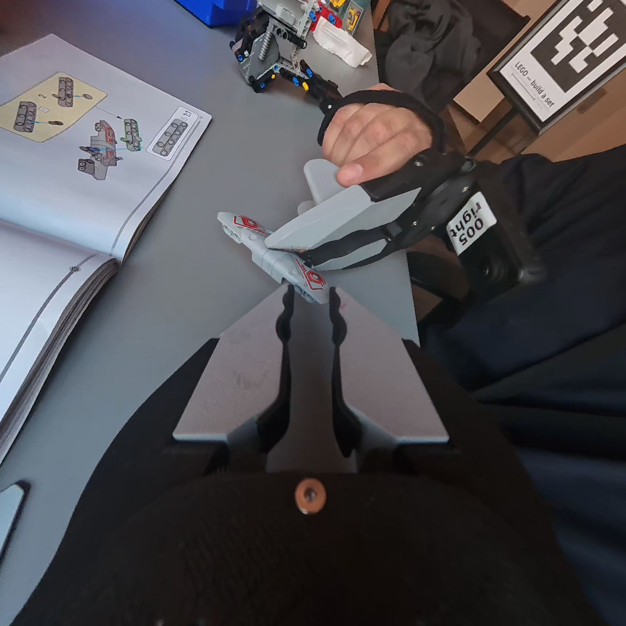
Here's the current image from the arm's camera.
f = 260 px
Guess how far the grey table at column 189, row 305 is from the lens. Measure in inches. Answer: Close to 6.4 in.
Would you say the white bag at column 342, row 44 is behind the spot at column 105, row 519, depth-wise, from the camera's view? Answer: yes
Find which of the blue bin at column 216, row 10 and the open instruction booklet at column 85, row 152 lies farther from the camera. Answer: I think the blue bin.
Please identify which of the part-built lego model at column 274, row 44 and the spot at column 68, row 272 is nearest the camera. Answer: The spot at column 68, row 272 is closest.
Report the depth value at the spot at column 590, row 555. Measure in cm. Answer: I'd say 16.5 cm.
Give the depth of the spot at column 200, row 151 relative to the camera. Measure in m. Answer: About 0.231 m.
